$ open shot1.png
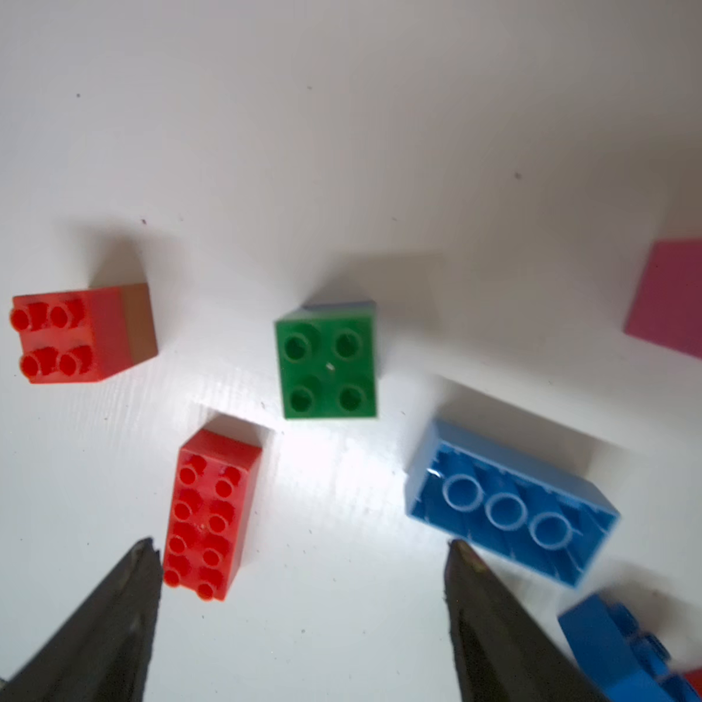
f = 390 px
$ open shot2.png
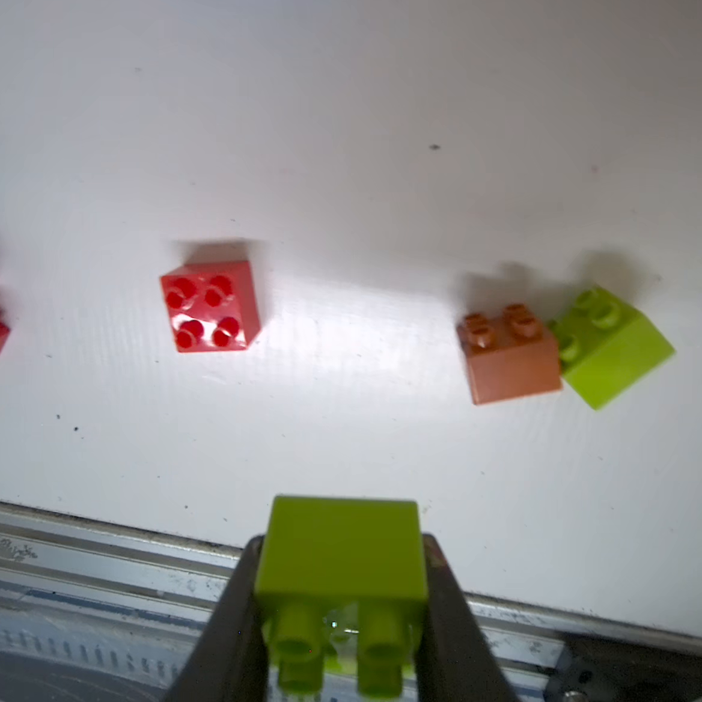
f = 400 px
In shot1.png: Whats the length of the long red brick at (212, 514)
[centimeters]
6.5 centimeters.
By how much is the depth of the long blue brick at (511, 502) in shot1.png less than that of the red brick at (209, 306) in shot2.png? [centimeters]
2.2 centimeters.
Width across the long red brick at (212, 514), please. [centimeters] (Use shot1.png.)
3.3 centimeters.
